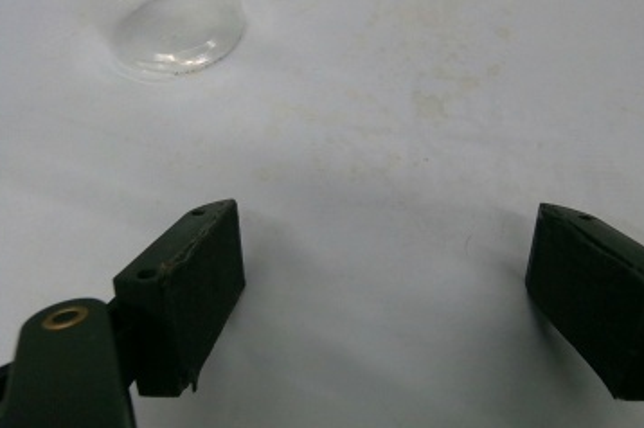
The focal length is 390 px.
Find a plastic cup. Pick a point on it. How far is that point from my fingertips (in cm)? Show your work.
Where the fingertips would meet: at (384, 234), depth ≈ 11.2 cm
Plastic cup: at (178, 33), depth ≈ 14.6 cm
Forward = object depth − fingertip depth = 14.6 − 11.2 = 3.4 cm
Right of the fingertips ≈ -7.4 cm
Down from the fingertips ≈ -7.4 cm
Straight-line distance = √(forward² + right² + down²) = √(3.4² + (-7.4)² + (-7.4)²) = 11.0 cm
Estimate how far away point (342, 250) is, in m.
0.11
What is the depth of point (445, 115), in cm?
13.2
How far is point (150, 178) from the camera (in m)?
0.12
